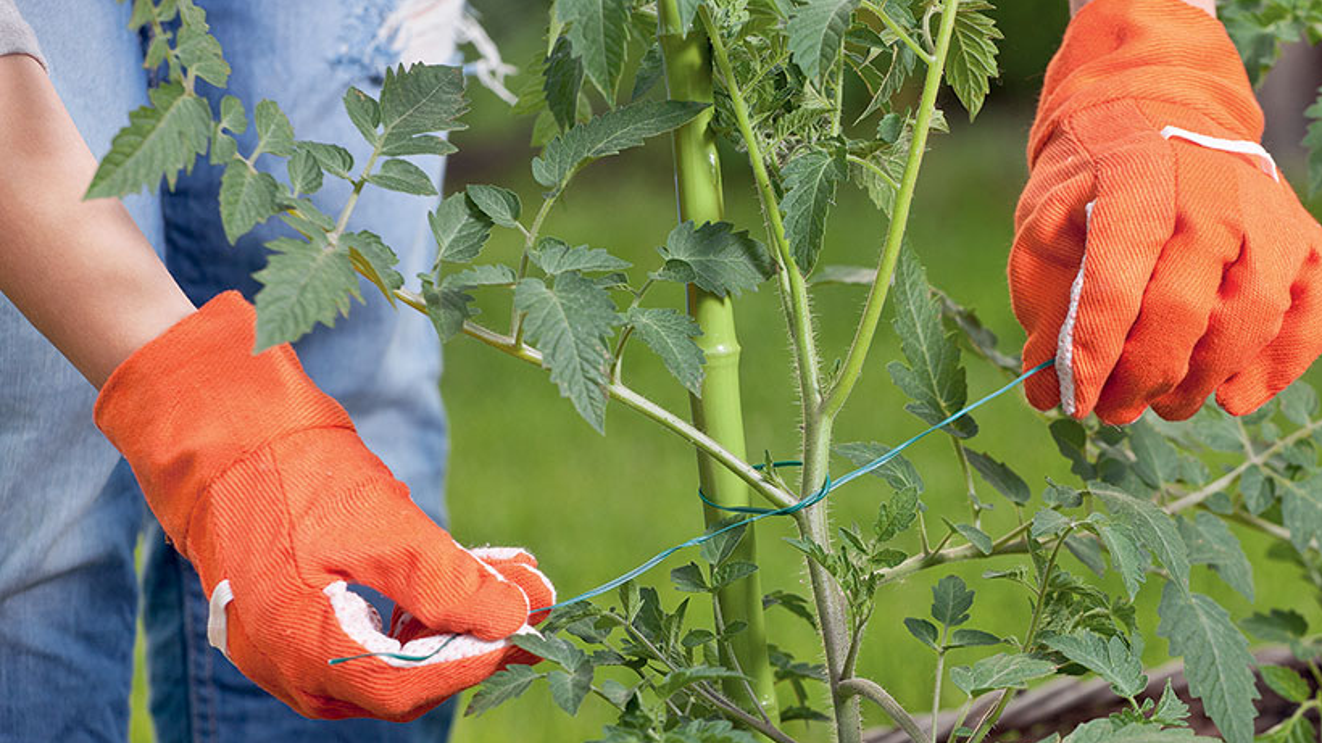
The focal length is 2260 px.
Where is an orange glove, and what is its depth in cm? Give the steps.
Position in the image: (305, 531)
Opposite edges: (134, 353), (460, 689)
Apparent span = √((460 − 134)² + (689 − 353)²) = 468 px
True span ≈ 18.5 cm
Depth = focal length × true span ÷ apparent span = 2260 × 18.5 ÷ 468 = 89.3 cm
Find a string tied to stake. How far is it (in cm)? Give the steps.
Position in the image: (745, 513)
Opposite edges: (334, 663), (1050, 363)
Apparent span = √((1050 − 334)² + (663 − 363)²) = 776 px
True span ≈ 31.0 cm
Depth = focal length × true span ÷ apparent span = 2260 × 31.0 ÷ 776 = 90.3 cm
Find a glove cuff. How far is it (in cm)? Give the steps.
Position in the image: (205, 406)
Opposite edges: (131, 461), (289, 348)
Apparent span = √((289 − 131)² + (461 − 348)²) = 194 px
True span ≈ 7.8 cm
Depth = focal length × true span ÷ apparent span = 2260 × 7.8 ÷ 194 = 90.9 cm
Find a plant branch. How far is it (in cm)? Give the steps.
Position in the image: (774, 218)
Opposite edges: (710, 12), (816, 402)
Apparent span = √((816 − 710)² + (402 − 12)²) = 404 px
True span ≈ 15.8 cm
Depth = focal length × true span ÷ apparent span = 2260 × 15.8 ÷ 404 = 88.4 cm
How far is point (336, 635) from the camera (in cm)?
86.7
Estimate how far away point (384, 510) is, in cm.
89.5
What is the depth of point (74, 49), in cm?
104.6
